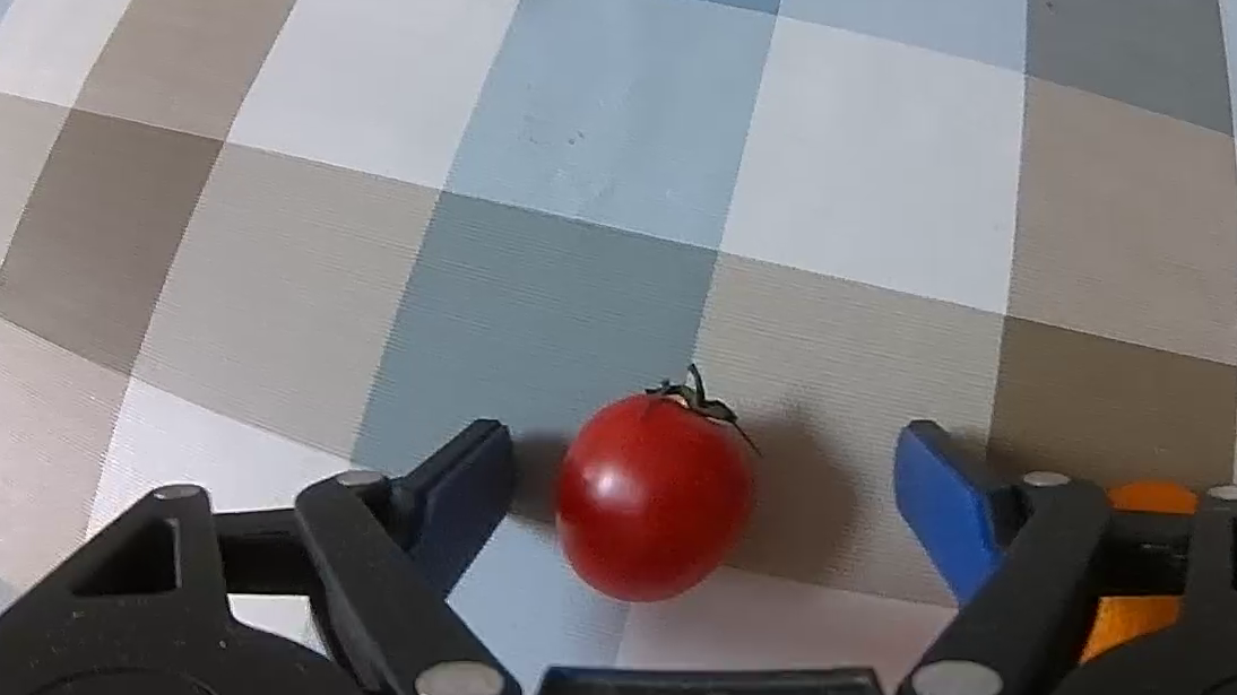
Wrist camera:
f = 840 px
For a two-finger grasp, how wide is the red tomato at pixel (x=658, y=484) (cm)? It measures about 3.7 cm.
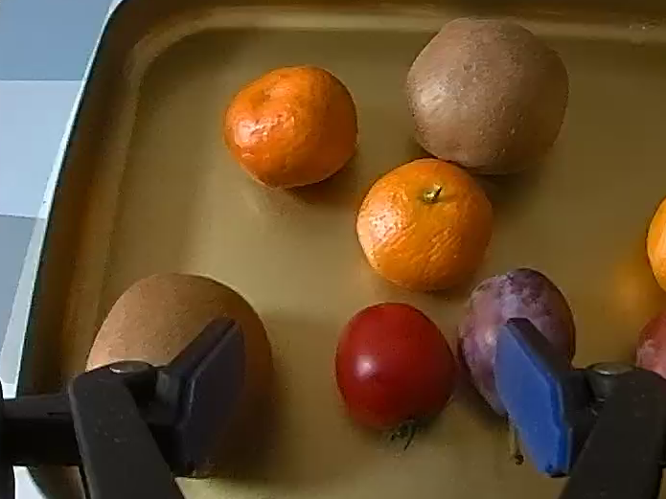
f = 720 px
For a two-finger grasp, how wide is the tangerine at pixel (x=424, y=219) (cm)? It measures about 4.1 cm.
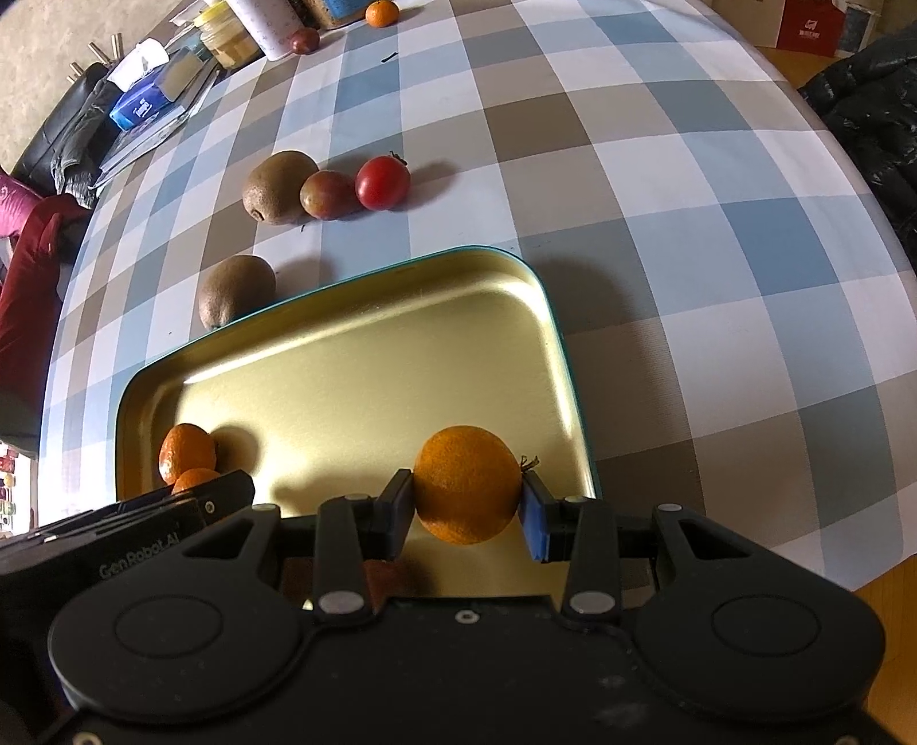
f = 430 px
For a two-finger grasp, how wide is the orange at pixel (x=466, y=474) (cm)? It measures about 3.4 cm.
